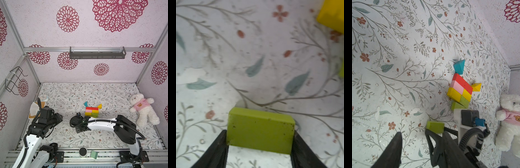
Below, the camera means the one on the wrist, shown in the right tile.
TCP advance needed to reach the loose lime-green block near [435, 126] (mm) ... 137
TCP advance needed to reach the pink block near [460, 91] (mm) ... 249
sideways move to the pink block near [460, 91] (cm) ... 14 right
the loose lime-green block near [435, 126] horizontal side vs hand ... right
